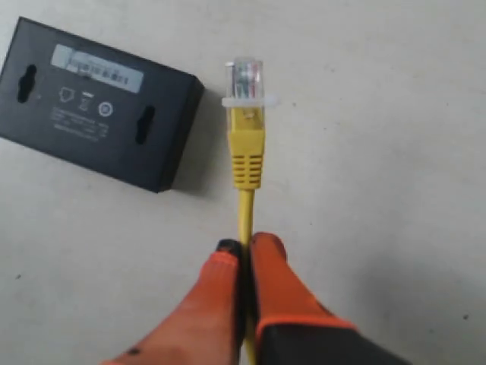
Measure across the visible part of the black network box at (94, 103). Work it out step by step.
Real size ≈ 5.2 cm
Edge pixels: (74, 164), (113, 48)
Size in the image = √((113 - 74)² + (164 - 48)²) = 122 px
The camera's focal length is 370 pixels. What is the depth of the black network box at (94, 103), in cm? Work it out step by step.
Depth = focal length × real size / size in the image = 370 × 5.2 / 122 = 15.8 cm
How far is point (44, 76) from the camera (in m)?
0.161
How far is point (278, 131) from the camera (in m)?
0.180
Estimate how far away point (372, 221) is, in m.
0.177
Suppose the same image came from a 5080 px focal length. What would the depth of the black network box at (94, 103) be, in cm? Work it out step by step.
Depth = focal length × real size / size in the image = 5080 × 5.2 / 122 = 216.5 cm
